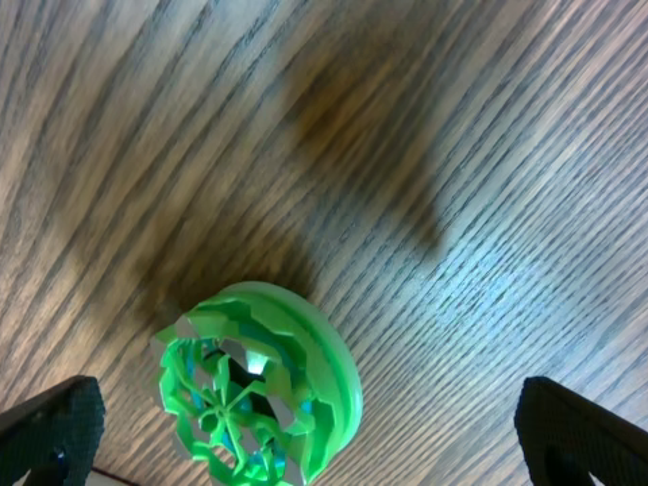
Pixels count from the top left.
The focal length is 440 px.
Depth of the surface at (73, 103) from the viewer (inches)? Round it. ~4 inches.
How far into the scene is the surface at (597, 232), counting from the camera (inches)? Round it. ~5 inches.
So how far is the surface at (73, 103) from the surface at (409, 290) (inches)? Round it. ~4 inches.
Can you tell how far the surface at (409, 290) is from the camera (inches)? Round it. ~5 inches.
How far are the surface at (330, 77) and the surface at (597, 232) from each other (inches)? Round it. ~3 inches.
